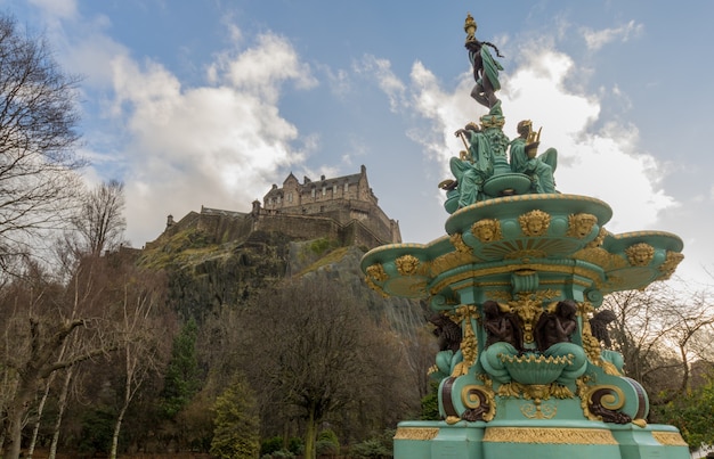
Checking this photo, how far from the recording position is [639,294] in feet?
59.8

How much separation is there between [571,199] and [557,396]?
7.49ft

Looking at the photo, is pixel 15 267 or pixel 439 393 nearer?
pixel 439 393

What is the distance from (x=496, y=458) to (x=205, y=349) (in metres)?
44.3

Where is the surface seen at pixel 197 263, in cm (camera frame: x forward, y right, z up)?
(6134, -2185, -470)

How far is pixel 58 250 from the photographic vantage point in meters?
21.3

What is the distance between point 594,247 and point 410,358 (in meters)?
34.7

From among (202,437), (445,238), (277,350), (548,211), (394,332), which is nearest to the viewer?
(548,211)

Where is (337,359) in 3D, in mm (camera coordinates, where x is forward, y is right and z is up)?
(23109, -1033, -6727)

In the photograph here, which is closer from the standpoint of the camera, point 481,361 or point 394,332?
point 481,361

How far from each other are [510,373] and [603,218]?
79.3 inches

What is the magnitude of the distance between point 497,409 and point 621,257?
8.21ft

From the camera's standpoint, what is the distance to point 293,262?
60.6 metres

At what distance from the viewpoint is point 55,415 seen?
1014 inches

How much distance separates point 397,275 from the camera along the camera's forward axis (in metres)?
6.11

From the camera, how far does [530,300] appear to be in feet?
18.1

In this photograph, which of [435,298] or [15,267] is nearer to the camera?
[435,298]

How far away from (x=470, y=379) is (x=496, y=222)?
1929mm

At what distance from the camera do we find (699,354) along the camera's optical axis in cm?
1711

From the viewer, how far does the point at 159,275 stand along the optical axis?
39.0 meters

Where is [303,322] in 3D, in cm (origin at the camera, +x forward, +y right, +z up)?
(2467, -293, -517)

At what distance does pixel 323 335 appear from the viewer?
2414 cm

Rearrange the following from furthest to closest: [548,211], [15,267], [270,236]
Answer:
1. [270,236]
2. [15,267]
3. [548,211]
